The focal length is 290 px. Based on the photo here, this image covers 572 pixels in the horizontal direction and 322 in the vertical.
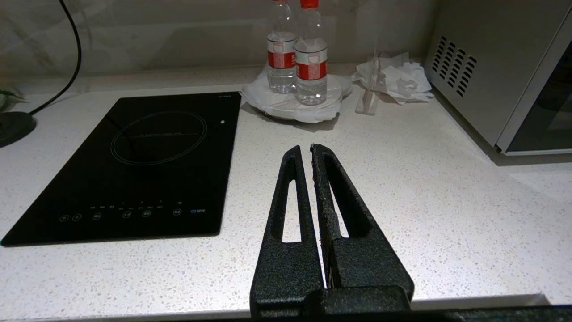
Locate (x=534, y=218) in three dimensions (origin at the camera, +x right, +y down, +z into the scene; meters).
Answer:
(0.350, 0.083, 0.403)

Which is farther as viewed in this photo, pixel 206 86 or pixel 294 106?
pixel 206 86

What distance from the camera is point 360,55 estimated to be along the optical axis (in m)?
0.738

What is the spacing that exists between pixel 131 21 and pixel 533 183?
0.859 metres

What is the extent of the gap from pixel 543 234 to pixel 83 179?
0.703 m

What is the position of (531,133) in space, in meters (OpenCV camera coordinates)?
(0.390, -0.042, 0.454)

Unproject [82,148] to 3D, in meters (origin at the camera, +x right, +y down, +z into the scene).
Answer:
(-0.396, -0.023, 0.556)

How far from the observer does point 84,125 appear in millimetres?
624

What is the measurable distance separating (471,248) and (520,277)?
56 mm

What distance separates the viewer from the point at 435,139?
54.9 cm

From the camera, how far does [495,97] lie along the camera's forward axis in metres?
0.487

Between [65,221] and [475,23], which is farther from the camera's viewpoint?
[475,23]

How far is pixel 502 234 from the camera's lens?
0.386 metres

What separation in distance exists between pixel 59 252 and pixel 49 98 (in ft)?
1.739

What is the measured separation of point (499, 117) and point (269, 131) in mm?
408

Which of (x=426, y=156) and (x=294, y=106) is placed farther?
(x=294, y=106)

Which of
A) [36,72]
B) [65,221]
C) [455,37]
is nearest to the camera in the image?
[65,221]

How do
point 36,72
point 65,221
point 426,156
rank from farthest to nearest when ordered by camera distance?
point 36,72 > point 426,156 > point 65,221

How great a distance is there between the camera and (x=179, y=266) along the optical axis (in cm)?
36.4

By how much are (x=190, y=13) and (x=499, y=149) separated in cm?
68.6

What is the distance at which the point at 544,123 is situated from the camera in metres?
0.442

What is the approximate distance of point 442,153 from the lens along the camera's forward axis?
517 mm

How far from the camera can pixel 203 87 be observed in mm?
731
